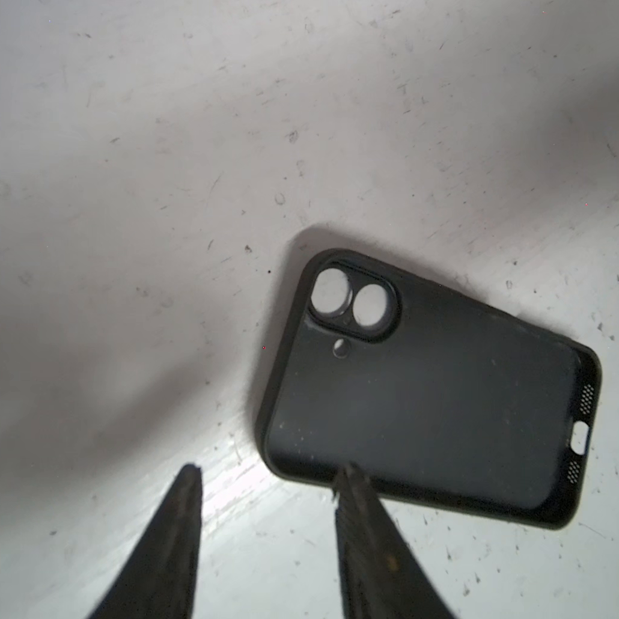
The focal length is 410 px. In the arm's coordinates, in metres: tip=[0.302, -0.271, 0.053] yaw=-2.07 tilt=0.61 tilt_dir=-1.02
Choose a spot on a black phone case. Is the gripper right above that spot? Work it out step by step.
Black phone case: at (452, 402)
Where the gripper would land: (222, 425)
Offset right in the image ~ 0.092 m
Offset up in the image ~ -0.001 m
Image right, in the arm's axes = (cos(yaw), sin(yaw)) = (cos(-2.07), sin(-2.07)) = (-0.479, -0.878)
Image up, in the arm's axes = (-sin(yaw), cos(yaw)) = (0.878, -0.479)
Move = offset right * image right + offset up * image up = 0.092 * (-0.479, -0.878) + (-0.001) * (0.878, -0.479) = (-0.045, -0.080) m
New position = tip + move = (0.302, -0.271) + (-0.045, -0.080) = (0.257, -0.351) m
Length of the move = sqrt((-0.045)**2 + (-0.080)**2) = 0.092 m
Lined up (within 0.02 m)? 0.092 >= 0.02, so no
